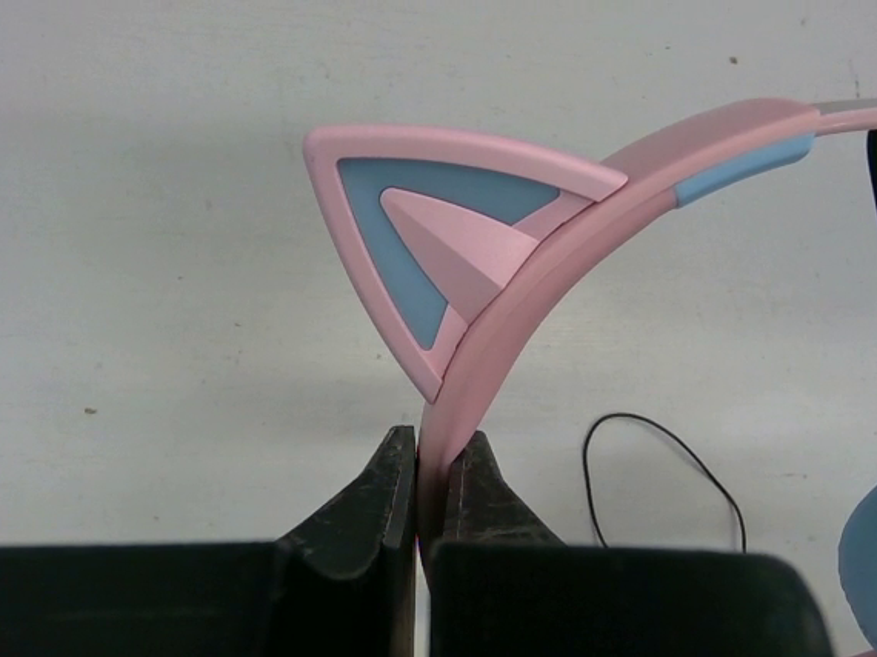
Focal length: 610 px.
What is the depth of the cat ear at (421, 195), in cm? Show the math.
Actual span ~ 3.6 cm
Edges: (343, 126), (511, 275)
Span in the image = sqrt((511 - 343)**2 + (275 - 126)**2) = 225 px
Distance from the camera = focal length * actual span / span in the image = 610 * 3.6 / 225 = 9.8 cm
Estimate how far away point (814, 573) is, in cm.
46.8
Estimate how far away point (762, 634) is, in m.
0.032
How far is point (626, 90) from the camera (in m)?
0.452
